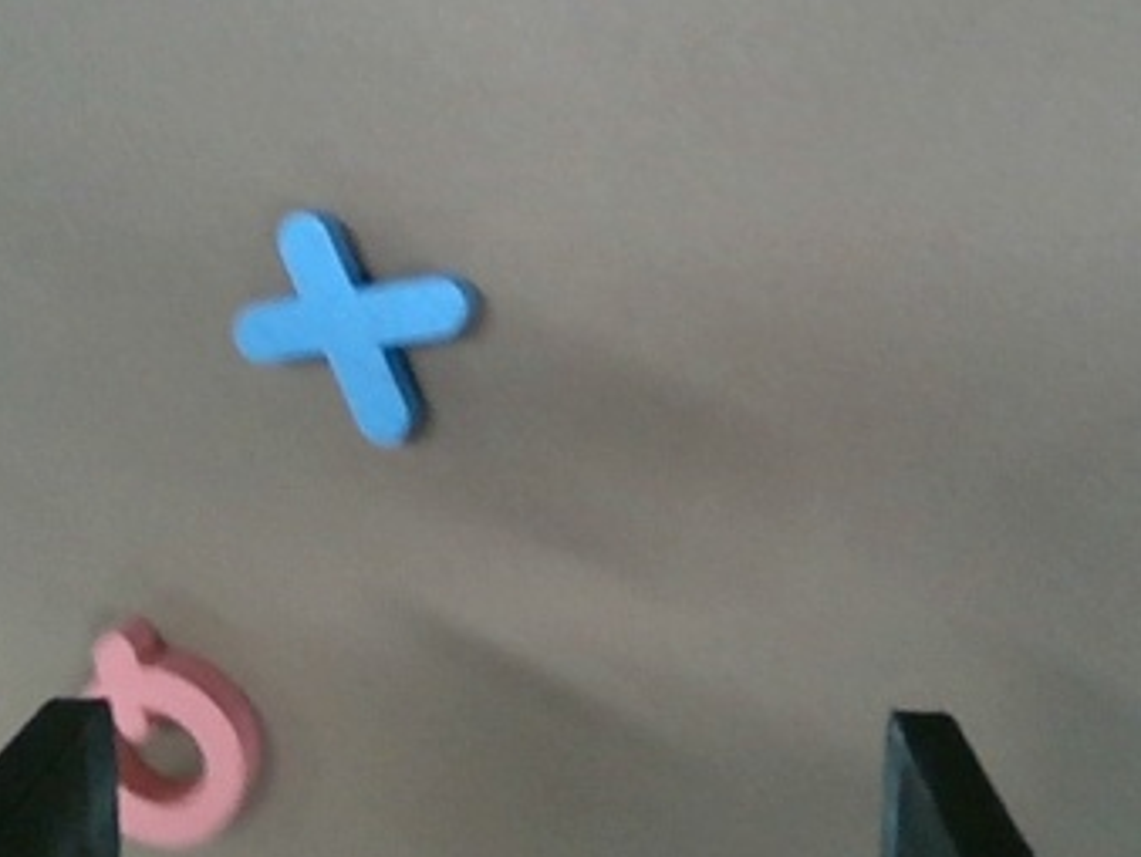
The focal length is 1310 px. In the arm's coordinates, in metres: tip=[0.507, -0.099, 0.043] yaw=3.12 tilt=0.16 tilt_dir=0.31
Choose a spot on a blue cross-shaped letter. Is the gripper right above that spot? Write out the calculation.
Blue cross-shaped letter: at (346, 322)
Going straight down, the gripper lands at: (567, 615)
Offset right in the picture ≈ -0.033 m
Offset up in the picture ≈ 0.050 m
Picture right, in the arm's axes = (cos(yaw), sin(yaw)) = (cos(3.12), sin(3.12)) = (-1.000, 0.022)
Picture up, in the arm's axes = (-sin(yaw), cos(yaw)) = (-0.022, -1.000)
Move = offset right × picture right + offset up × picture up = -0.033 × (-1.000, 0.022) + 0.050 × (-0.022, -1.000) = (0.032, -0.051) m
New position = tip + move = (0.507, -0.099) + (0.032, -0.051) = (0.539, -0.150) m
Distance to move = √(0.032² + (-0.051)²) = 0.060 m
Lined up (within 0.02 m)? 0.060 ≥ 0.02, so no
